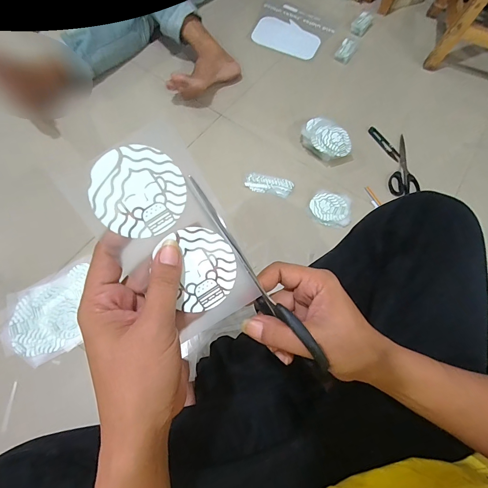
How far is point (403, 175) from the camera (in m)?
0.792
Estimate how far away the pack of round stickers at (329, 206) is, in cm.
71.6
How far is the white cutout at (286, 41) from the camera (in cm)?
96.8
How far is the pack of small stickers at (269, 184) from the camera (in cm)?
72.6
